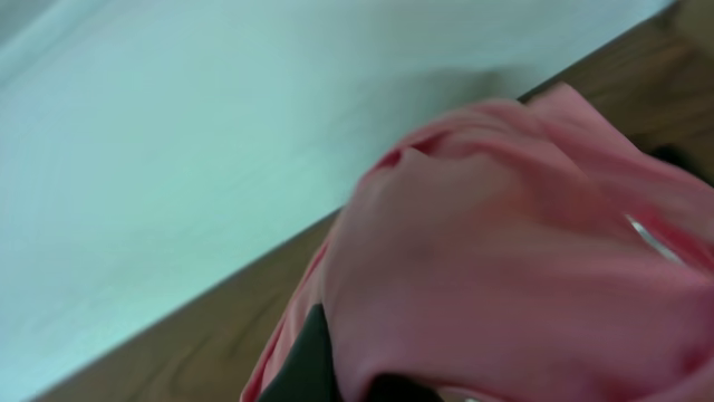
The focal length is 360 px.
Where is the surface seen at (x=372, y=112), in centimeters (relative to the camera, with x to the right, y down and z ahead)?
(2.0, -9.3, 38.8)

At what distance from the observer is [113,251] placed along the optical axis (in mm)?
402

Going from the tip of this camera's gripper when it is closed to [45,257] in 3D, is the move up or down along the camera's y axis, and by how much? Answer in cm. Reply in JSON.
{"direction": "down", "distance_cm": 2.5}

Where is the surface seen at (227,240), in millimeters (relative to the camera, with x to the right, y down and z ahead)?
(-165, 54, 472)

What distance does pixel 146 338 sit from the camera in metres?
0.56

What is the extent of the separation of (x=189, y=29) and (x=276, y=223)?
279 mm

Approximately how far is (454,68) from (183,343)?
527 millimetres

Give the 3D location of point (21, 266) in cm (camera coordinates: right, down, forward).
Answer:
(-34.0, 6.8, 36.7)

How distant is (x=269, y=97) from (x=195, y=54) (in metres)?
0.07

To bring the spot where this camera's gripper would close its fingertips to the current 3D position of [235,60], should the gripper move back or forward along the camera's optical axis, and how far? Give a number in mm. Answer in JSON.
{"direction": "forward", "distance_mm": 188}

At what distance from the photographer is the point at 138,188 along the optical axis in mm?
346

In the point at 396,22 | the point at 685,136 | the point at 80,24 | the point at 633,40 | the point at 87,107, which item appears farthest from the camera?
the point at 633,40

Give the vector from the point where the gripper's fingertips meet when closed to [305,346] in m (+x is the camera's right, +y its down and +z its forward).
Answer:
(-0.009, -0.006, -0.025)

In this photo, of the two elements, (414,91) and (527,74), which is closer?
(414,91)

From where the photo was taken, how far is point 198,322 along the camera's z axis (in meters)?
0.54

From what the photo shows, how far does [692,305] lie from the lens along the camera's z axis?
206 mm

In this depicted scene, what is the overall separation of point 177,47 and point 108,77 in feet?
0.18

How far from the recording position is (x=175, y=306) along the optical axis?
1.834ft

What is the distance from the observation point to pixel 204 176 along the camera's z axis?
36.7 cm

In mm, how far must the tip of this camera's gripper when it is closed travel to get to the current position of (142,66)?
258

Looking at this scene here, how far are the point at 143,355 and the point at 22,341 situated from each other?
0.15m

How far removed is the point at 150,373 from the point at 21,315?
0.19m

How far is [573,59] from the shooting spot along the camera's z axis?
45.2 cm

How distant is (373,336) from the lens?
0.07 meters

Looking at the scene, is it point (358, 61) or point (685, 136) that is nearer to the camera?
point (358, 61)

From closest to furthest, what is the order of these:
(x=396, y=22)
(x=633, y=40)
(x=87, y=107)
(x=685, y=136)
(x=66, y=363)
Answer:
(x=87, y=107) → (x=396, y=22) → (x=685, y=136) → (x=633, y=40) → (x=66, y=363)
